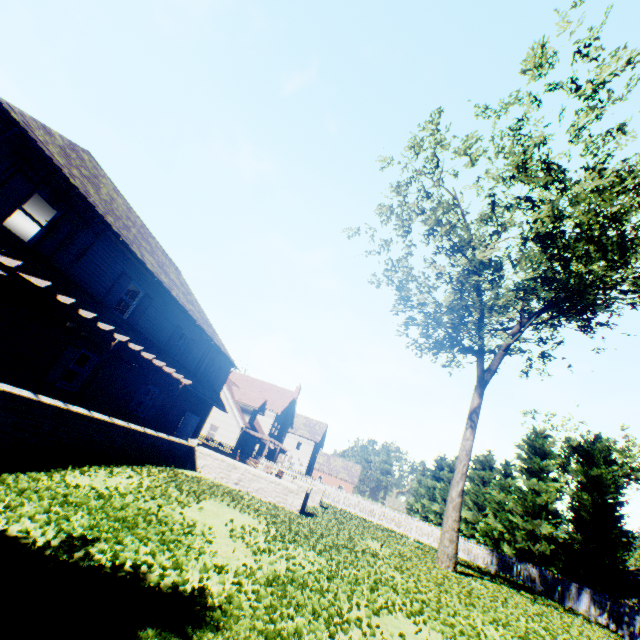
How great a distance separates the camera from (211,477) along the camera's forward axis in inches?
510

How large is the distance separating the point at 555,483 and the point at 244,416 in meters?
30.8

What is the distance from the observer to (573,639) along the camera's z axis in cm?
879

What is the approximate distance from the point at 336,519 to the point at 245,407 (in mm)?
20987

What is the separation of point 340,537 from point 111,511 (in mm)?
7082

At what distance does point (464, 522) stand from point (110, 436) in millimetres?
43370

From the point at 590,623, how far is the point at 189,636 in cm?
2025

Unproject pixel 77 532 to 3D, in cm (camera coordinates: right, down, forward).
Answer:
(-365, 320, 482)

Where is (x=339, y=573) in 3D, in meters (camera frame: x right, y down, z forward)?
(0.43, 5.56, 7.02)

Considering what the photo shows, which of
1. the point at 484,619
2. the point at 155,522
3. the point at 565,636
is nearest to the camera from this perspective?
the point at 155,522

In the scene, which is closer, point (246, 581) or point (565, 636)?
point (246, 581)

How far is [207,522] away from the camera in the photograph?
714 centimetres

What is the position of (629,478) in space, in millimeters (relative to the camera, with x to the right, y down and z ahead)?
(40501, 20741, 41875)

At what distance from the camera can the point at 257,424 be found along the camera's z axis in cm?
3884

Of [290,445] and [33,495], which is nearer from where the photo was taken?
[33,495]

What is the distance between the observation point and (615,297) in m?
17.9

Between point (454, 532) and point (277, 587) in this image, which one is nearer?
point (277, 587)

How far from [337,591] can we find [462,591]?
243 inches

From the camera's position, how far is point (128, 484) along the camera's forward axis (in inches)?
299

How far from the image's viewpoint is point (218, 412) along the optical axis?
32.4m

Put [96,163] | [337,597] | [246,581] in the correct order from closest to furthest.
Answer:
[246,581] < [337,597] < [96,163]

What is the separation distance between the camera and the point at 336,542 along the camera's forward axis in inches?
369

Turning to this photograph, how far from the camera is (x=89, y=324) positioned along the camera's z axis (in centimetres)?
951
